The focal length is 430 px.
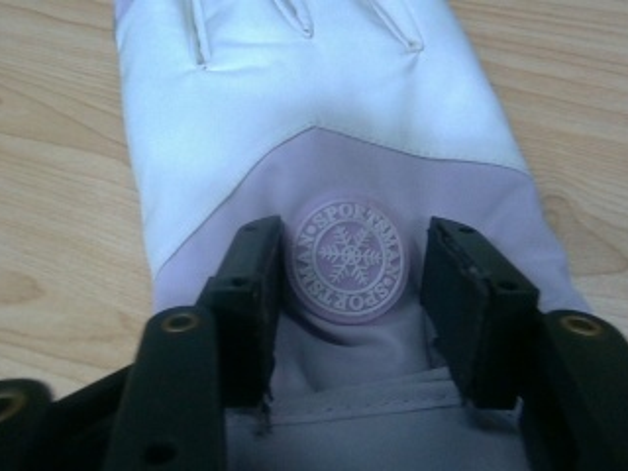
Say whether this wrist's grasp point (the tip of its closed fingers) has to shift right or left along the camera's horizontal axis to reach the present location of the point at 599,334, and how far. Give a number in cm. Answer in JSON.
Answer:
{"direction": "right", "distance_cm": 3.5}

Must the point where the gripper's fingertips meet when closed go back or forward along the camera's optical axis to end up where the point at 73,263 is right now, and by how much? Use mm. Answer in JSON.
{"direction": "forward", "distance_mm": 23}

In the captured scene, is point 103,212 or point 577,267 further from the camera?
point 103,212

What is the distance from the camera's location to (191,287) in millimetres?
95

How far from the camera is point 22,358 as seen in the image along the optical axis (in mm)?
123

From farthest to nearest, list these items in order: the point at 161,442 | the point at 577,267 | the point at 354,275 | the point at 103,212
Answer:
the point at 103,212 > the point at 577,267 > the point at 354,275 > the point at 161,442

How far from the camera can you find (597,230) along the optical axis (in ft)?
0.411

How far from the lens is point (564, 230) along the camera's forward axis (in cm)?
12.6

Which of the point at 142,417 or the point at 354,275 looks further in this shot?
the point at 354,275

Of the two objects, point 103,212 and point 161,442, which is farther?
point 103,212

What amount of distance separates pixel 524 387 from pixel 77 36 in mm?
213

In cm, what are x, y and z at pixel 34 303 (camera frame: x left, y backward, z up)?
(8.7, -13.1, -2.1)

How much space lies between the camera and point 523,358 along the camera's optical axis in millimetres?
72

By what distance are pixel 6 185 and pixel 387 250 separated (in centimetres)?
14.1

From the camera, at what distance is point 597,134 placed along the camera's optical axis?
0.140 metres

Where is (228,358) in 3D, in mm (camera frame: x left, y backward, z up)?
(15, -73, -21)

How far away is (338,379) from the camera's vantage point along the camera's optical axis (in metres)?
0.093

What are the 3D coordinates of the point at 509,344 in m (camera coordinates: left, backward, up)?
(-0.033, -0.071, -0.018)

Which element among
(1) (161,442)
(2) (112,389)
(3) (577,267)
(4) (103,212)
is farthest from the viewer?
(4) (103,212)

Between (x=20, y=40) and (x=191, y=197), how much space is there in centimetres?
15.7

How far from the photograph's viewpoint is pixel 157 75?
0.397 feet

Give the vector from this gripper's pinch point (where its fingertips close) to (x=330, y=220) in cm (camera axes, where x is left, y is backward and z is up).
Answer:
(0.4, 1.7, 1.0)

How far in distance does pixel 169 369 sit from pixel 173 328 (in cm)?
1.0

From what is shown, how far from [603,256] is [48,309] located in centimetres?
16.5

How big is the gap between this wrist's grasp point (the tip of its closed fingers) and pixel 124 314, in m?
0.068

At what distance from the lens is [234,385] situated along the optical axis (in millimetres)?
75

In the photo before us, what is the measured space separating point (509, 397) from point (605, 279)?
6.7 cm
